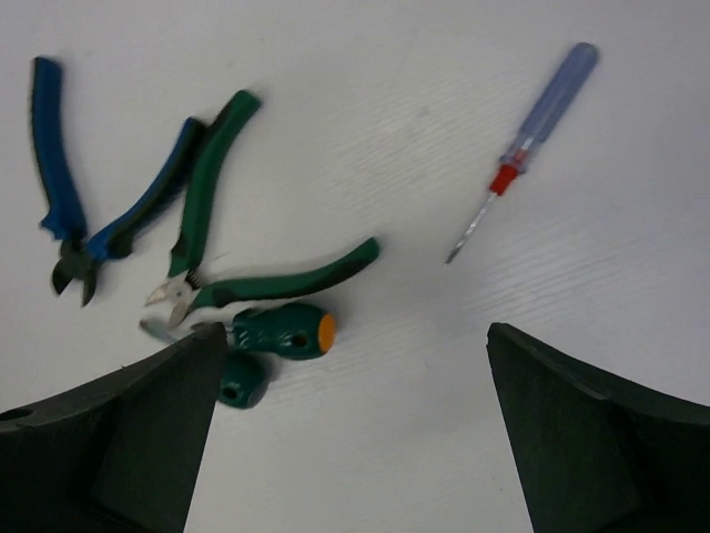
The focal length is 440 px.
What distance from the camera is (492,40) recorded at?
22.7 centimetres

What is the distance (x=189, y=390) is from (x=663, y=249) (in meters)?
0.243

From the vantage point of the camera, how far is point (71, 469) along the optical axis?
0.232ft

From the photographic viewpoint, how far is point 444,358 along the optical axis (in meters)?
0.263

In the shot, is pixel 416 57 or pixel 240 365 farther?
pixel 240 365

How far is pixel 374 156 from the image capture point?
247 mm

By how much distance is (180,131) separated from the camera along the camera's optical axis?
0.248 metres

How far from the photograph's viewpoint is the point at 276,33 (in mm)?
244

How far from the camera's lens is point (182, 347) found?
0.400 ft

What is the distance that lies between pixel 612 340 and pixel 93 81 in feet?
1.136

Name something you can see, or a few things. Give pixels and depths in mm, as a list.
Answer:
- green pliers (206, 189): 258 mm

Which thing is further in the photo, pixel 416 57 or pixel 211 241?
pixel 211 241

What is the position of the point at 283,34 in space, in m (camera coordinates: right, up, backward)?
(-0.043, 0.132, -0.243)

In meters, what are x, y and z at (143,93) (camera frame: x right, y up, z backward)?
(-0.132, 0.107, -0.263)

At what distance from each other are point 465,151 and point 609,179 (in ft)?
0.254

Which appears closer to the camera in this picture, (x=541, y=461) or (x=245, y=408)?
(x=541, y=461)

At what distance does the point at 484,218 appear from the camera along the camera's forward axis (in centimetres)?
24.4

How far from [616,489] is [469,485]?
0.225 m
